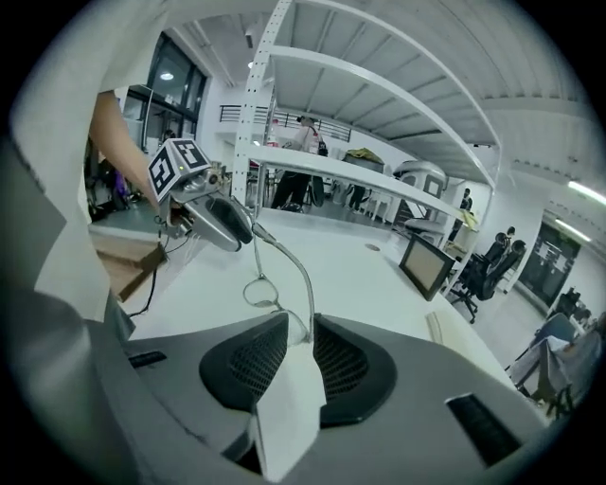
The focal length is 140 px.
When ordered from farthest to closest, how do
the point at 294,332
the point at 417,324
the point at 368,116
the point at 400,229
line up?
the point at 400,229 > the point at 368,116 > the point at 417,324 > the point at 294,332

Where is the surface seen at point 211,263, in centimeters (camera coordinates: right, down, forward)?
(-18.2, 4.5, 25.6)

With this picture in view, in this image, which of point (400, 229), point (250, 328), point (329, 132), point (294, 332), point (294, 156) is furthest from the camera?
point (329, 132)

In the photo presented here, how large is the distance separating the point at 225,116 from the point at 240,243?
7414 mm

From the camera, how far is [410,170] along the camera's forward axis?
2.635ft

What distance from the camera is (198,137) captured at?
3917 mm

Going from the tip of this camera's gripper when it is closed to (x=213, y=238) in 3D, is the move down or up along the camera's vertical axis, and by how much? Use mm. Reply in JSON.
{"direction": "up", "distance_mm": 58}

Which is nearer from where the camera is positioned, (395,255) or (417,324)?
(417,324)

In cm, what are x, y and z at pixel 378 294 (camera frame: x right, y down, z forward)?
(15.5, 10.8, 26.4)

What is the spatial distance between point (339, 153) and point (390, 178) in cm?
566.1

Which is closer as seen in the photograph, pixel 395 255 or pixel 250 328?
pixel 250 328

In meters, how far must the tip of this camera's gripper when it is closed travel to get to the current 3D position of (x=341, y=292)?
0.175

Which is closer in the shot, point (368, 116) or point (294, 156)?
point (294, 156)

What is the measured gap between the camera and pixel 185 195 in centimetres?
16.5

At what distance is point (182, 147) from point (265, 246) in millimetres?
272

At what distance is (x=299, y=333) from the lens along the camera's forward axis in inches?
6.61

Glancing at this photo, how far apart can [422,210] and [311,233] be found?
5020 mm

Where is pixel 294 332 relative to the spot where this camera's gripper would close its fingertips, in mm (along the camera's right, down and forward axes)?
(-3, 66, 63)

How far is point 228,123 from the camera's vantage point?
180.12 inches

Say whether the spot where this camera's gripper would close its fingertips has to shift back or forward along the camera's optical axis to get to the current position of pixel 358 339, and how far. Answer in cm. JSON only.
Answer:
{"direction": "back", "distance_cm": 4.0}

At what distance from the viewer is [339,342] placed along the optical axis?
0.240 ft

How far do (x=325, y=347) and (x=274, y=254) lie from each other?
26.6cm

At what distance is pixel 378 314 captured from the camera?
8.48 inches

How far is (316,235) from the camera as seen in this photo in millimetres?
501

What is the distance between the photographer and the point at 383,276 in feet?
1.082

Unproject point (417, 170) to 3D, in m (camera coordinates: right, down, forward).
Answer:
(0.767, -0.473, 0.750)

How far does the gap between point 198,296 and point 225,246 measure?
89 millimetres
